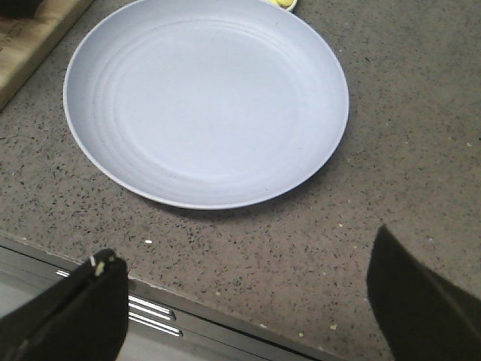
(1) How far must I translate sideways so my jaws align with the cutting board at <27, 39>?
Solution: left 0.192 m
(2) In the direction the gripper is pointing, how far off is the cutting board at <27, 39>?
Solution: 0.251 m
